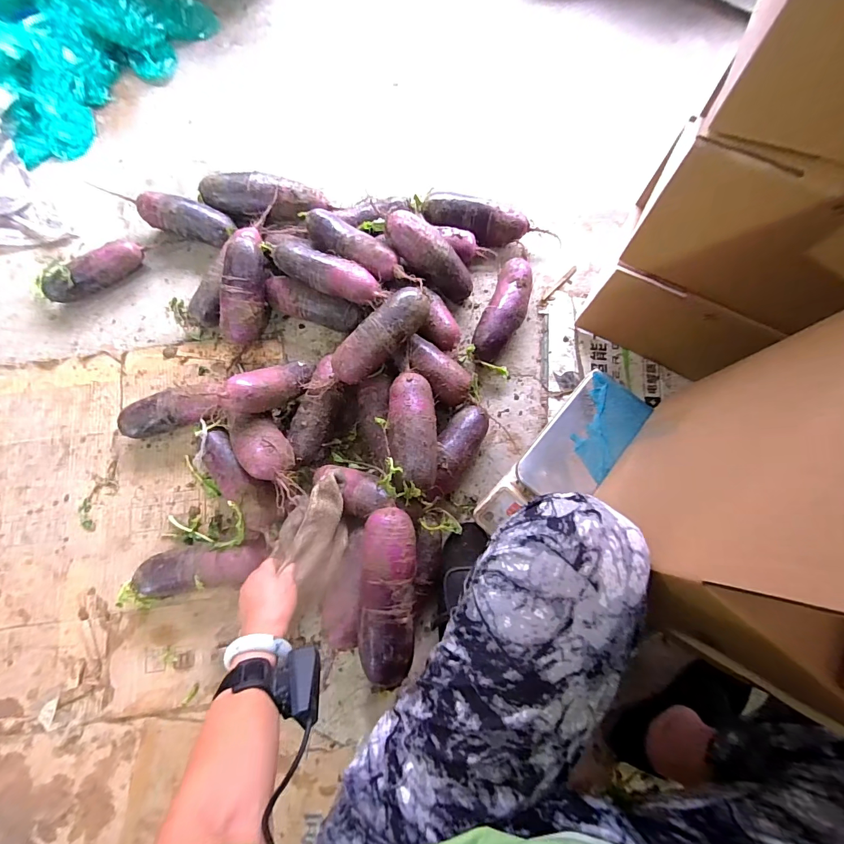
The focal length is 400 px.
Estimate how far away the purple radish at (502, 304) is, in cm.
73.8
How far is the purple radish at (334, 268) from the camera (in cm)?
69.7
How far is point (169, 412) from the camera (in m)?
0.664
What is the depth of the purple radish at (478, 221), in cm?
78.5
